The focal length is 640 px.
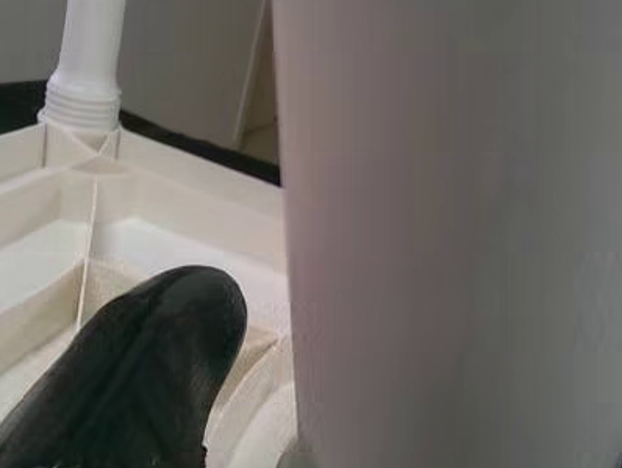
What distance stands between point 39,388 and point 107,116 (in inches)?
16.34

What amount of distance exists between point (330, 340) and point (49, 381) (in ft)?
0.101

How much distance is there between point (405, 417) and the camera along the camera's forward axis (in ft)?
0.208

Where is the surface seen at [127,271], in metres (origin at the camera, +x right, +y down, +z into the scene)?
(-0.099, 0.020, 0.354)

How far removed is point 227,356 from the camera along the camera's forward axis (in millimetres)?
89

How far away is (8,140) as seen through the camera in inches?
16.35

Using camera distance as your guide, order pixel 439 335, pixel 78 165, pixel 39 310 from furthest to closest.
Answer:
pixel 78 165 → pixel 39 310 → pixel 439 335

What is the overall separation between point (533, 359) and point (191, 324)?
42mm

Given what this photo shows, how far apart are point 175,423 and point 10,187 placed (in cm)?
36.4

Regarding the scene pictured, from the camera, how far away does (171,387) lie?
74 millimetres

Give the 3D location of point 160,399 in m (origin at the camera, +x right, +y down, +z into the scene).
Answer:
(-0.016, 0.018, 0.071)

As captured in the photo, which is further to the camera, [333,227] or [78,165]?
[78,165]

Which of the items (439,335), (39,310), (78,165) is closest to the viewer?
(439,335)

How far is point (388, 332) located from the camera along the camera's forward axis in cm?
6.2

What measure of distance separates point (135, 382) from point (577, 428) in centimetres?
4.7

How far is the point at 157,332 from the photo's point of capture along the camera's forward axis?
0.074 metres

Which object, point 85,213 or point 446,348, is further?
point 85,213

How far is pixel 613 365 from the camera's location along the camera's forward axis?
0.211 feet

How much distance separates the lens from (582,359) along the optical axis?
0.061 m

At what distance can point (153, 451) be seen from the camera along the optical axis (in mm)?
69

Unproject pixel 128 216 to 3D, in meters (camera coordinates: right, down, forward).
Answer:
(-0.115, -0.011, 0.416)

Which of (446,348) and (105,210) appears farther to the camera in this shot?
(105,210)
